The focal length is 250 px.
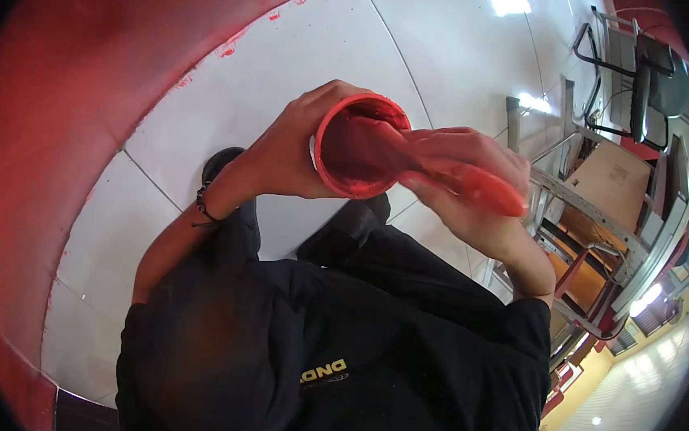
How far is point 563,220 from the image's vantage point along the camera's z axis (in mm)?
992

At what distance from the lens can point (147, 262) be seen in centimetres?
24.0

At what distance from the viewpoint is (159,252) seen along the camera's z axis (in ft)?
0.78

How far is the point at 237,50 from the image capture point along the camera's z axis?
0.36 m

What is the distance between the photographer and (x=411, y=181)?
0.15 meters

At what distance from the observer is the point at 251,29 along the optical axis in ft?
1.12

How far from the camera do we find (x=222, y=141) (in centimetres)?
43.2

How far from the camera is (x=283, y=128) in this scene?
8.32 inches

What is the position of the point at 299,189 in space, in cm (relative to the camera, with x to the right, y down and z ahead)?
(-4.1, -2.4, 22.7)

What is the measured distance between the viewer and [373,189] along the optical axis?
0.732ft
